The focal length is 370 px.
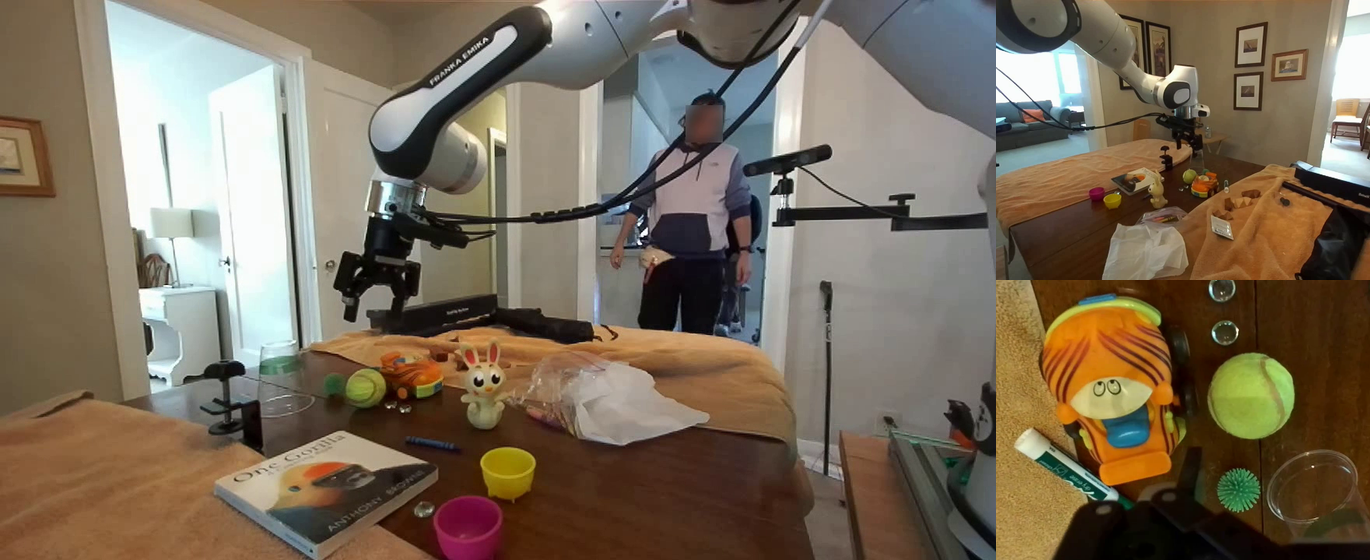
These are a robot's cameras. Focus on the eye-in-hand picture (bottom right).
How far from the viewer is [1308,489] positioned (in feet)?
1.17

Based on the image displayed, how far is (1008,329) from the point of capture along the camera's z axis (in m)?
0.26

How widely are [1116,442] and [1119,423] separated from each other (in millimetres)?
13

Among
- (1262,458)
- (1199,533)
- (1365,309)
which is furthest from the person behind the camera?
(1262,458)

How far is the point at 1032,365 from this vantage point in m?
0.27

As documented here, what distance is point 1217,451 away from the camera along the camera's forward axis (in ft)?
1.07

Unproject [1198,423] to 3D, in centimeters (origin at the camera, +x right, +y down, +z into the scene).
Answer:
(1.4, 0.3, 30.9)

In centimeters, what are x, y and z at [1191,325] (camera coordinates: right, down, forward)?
(0.6, -6.9, 26.7)

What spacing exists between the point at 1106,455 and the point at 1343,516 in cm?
19.3

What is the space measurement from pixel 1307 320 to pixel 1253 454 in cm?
12.8

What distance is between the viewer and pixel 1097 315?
0.22 m

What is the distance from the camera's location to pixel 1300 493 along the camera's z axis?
1.169ft

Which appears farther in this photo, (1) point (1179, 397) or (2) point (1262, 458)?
(2) point (1262, 458)

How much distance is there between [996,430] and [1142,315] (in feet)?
0.49

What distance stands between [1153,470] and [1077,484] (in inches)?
3.29

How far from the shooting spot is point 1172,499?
0.378 ft

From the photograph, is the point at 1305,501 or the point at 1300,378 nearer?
the point at 1300,378

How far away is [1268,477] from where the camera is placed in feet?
1.13

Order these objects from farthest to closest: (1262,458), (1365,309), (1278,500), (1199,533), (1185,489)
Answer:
1. (1278,500)
2. (1262,458)
3. (1365,309)
4. (1185,489)
5. (1199,533)

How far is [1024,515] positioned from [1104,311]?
0.672ft

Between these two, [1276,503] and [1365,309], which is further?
[1276,503]

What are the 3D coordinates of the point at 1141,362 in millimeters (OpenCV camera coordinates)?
(-24, -34, 220)

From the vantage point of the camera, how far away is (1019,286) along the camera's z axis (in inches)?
9.69
